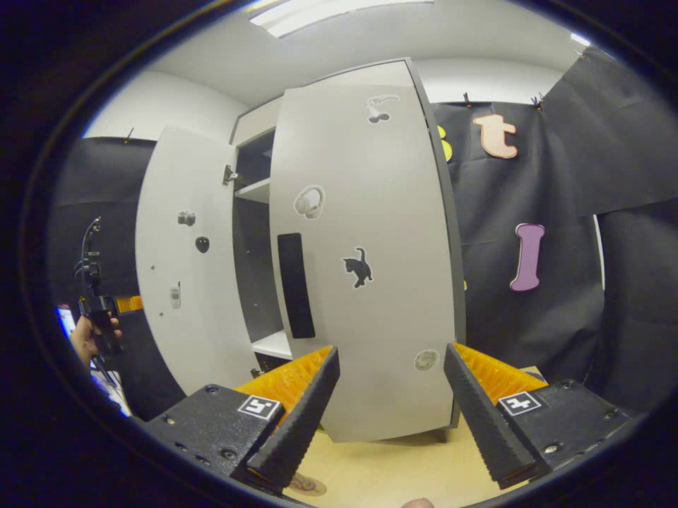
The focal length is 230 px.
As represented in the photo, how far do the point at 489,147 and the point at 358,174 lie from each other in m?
0.732

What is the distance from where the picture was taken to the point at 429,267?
0.303 m

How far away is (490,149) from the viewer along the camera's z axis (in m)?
0.659

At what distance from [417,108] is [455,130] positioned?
0.616 m

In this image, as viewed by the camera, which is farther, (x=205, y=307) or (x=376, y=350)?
(x=205, y=307)

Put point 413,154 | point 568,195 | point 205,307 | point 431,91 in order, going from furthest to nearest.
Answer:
point 431,91, point 568,195, point 205,307, point 413,154

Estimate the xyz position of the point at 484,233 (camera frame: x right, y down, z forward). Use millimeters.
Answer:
(518, -87, 686)

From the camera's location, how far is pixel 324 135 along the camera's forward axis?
13.67 inches

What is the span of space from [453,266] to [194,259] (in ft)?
1.605

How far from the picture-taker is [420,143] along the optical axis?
305 mm

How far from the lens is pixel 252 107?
0.498 m

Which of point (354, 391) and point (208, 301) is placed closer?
point (354, 391)

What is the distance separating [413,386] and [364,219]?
330 mm

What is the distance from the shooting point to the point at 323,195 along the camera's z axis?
1.132 ft

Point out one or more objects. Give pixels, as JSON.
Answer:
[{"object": "black handle", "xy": [296, 286]}, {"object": "brown round coaster", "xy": [306, 485]}]

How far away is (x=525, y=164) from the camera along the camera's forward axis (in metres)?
0.595

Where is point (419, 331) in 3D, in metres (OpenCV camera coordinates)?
(0.117, 0.134, 0.307)

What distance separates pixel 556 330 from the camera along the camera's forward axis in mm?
549
